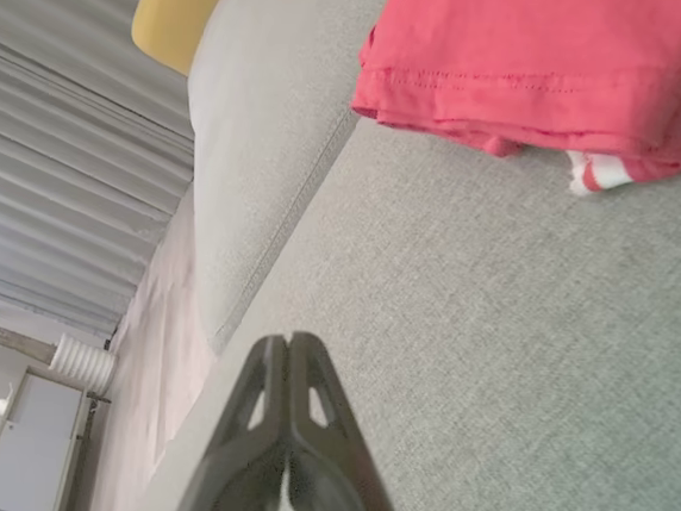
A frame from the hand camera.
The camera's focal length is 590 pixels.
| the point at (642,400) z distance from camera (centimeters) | 15 |
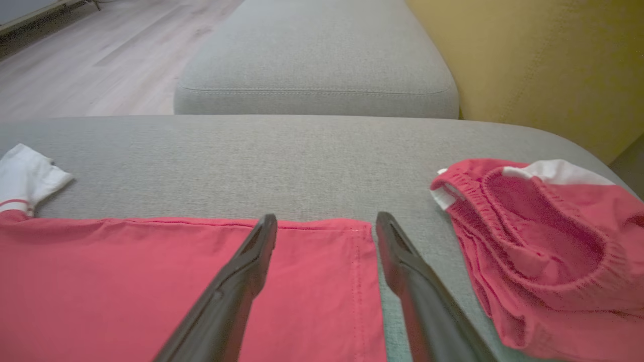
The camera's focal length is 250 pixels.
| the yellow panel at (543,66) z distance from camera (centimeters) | 35 |
